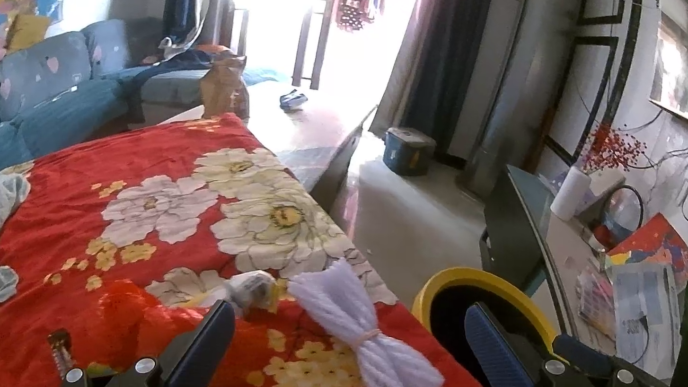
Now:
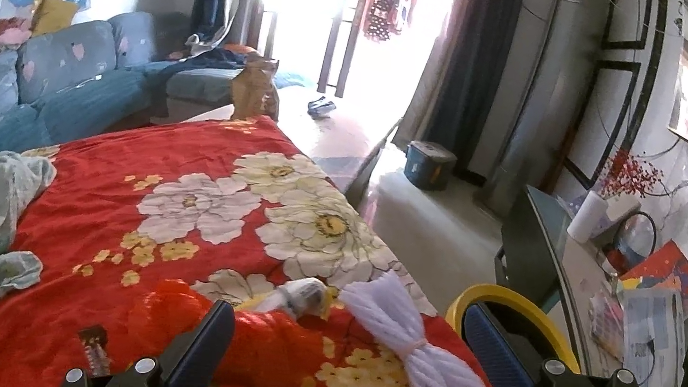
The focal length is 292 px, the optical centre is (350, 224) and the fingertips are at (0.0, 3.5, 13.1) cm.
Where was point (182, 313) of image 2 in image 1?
[128, 312]
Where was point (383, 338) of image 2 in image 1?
[332, 330]
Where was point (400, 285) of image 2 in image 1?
[351, 274]
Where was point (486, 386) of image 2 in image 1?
[450, 381]
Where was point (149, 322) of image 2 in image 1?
[102, 322]
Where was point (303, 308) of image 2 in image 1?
[248, 301]
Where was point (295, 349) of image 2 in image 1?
[237, 343]
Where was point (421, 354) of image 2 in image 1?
[372, 346]
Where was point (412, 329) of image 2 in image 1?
[363, 320]
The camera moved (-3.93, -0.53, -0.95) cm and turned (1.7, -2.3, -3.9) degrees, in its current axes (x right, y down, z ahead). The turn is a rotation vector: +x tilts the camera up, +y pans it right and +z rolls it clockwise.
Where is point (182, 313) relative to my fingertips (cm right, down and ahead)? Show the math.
Match in image 1: (128, 312)
Lens distortion: too large to triangulate
Depth ≈ 17.1 cm
Right of the camera ≈ -11.6 cm
Down from the camera ≈ 6.2 cm
Offset = (right, down, depth) - fingertips = (-11.6, 6.2, 17.1) - (0.0, 3.5, 13.1) = (-11.6, 2.7, 4.0) cm
Would the fingertips close on that exact spot? no
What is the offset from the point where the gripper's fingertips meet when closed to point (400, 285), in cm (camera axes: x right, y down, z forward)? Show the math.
Match in image 1: (351, 274)
Lens distortion: small
Corrected for the turn = (351, 274) rotated by (-1.7, 2.3, 3.9) degrees = (359, 283)
Parallax in x = 359 - 400 = -41 px
Pixels from centre = 359 - 350 = 9 px
Depth = (focal length × move right - pixels from centre × move ahead) / parallax = (292 × (-3.93) - 9 × (-0.95)) / (-41) = (-1147.56 - (-8.55)) / (-41) = -1139.01 / (-41) = 27.8 cm
Right of the camera ≈ 4.9 cm
Down from the camera ≈ 6.0 cm
Offset = (right, down, depth) - fingertips = (4.9, 6.0, 27.8) - (0.0, 3.5, 13.1) = (4.9, 2.5, 14.7) cm
Would the fingertips close on that exact spot? no
